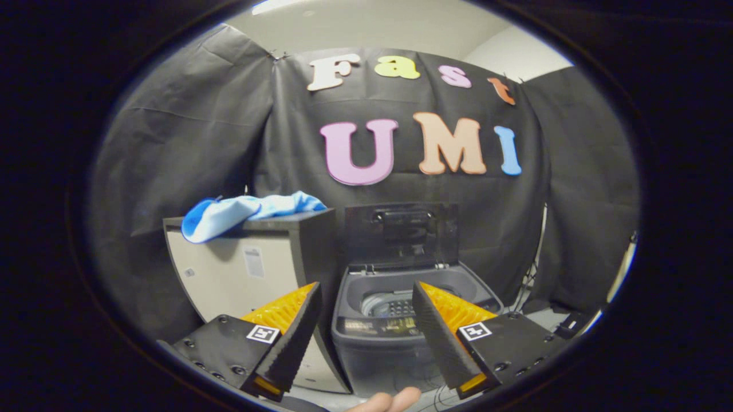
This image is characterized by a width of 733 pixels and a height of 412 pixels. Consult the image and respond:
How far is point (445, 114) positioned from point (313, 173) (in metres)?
0.643

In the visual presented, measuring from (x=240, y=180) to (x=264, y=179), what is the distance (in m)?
0.107

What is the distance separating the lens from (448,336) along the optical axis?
6.5cm

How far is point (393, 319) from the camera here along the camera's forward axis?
1.046ft

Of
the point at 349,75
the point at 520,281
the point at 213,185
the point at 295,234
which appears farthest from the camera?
the point at 520,281

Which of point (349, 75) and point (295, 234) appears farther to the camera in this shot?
point (349, 75)

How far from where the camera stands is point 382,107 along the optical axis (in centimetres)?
66.2

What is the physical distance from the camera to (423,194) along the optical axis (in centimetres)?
71.3

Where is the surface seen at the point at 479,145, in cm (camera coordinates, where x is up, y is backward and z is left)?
(34.5, -67.5, -47.7)

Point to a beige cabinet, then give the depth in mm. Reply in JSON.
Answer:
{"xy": [246, 272], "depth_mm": 238}

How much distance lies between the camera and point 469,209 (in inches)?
28.30

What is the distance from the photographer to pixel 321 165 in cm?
72.0

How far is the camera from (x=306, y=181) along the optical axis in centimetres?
72.9

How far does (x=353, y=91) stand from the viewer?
2.161 feet

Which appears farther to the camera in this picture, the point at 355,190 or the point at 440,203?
the point at 355,190

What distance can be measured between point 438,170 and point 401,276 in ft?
1.536

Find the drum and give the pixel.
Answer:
(389, 305)

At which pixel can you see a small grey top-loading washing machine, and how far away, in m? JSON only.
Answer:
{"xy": [372, 337], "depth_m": 0.268}

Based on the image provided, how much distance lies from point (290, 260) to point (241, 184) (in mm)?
606

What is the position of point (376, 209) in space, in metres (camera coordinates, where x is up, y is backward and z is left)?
(0.016, -0.531, -0.016)
